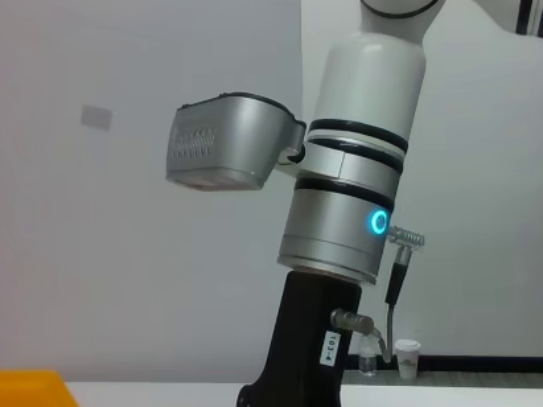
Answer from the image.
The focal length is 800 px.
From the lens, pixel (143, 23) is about 763 millimeters away.
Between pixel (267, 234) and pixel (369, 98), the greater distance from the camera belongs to pixel (267, 234).
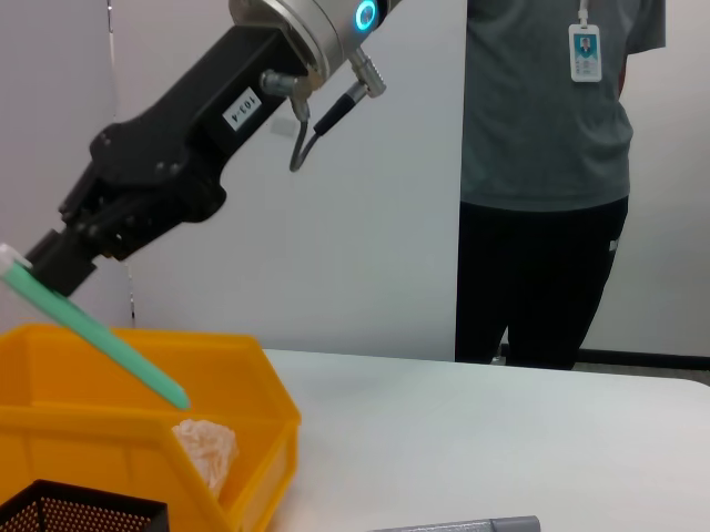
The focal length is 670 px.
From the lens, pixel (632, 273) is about 2516 millimeters away.
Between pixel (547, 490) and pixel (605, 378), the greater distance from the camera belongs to pixel (605, 378).
